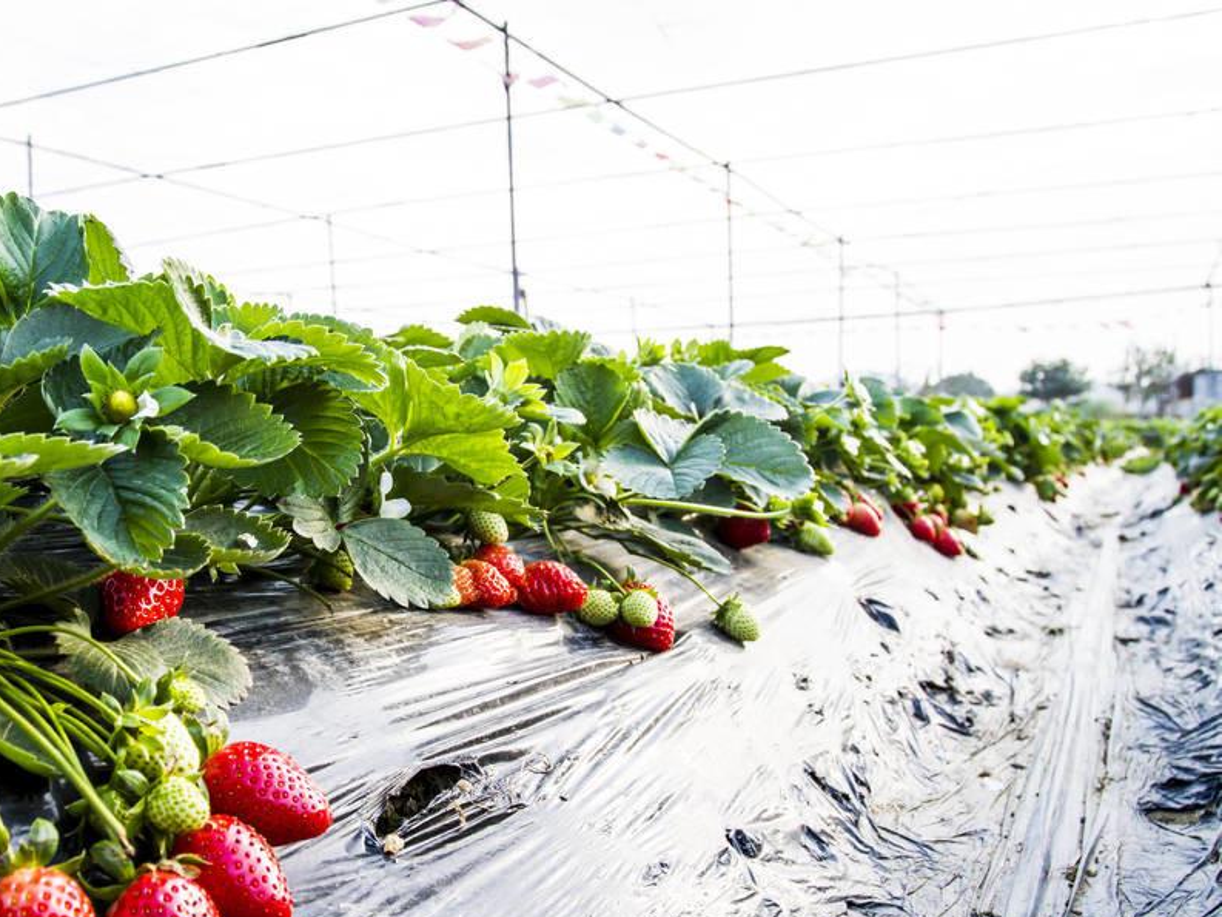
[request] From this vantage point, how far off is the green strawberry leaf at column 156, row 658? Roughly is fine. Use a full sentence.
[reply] The green strawberry leaf at column 156, row 658 is at a depth of 50 centimetres.
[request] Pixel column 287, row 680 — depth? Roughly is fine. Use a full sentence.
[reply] From the lens, pixel column 287, row 680 is about 58 centimetres away.
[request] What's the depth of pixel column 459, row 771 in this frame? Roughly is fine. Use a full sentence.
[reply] The distance from the camera to pixel column 459, row 771 is 58 centimetres.
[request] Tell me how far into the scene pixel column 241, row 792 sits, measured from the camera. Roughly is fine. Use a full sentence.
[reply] In this image, the depth of pixel column 241, row 792 is roughly 45 centimetres.
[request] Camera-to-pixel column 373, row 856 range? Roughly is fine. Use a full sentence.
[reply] The camera sees pixel column 373, row 856 at a depth of 51 centimetres.
